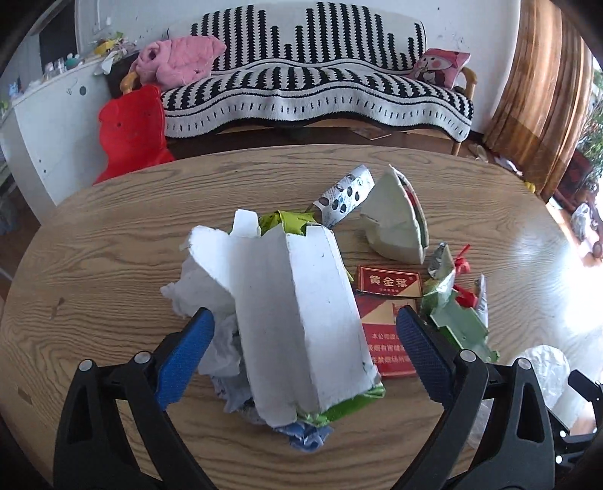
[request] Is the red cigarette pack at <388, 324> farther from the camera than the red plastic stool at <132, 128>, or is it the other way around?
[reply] The red plastic stool is the farther one.
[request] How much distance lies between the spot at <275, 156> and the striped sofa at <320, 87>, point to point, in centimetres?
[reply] Best guess: 59.3 cm.
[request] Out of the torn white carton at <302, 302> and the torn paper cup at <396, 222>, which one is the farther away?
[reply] My answer is the torn paper cup.
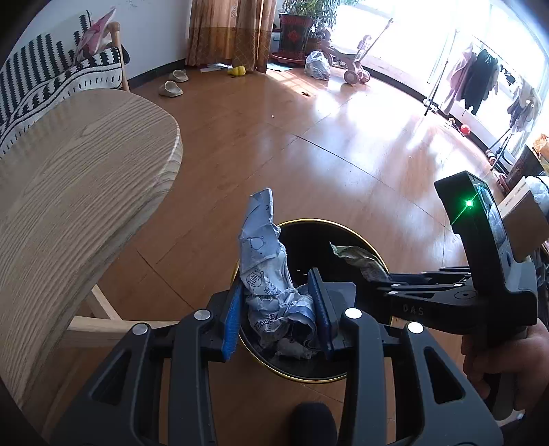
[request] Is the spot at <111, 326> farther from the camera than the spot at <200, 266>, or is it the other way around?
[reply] The spot at <200, 266> is the farther one.
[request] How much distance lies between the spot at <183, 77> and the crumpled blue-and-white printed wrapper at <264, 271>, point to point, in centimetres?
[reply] Best guess: 180.8 cm.
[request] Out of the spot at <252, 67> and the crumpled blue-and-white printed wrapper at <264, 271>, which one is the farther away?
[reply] My answer is the spot at <252, 67>.
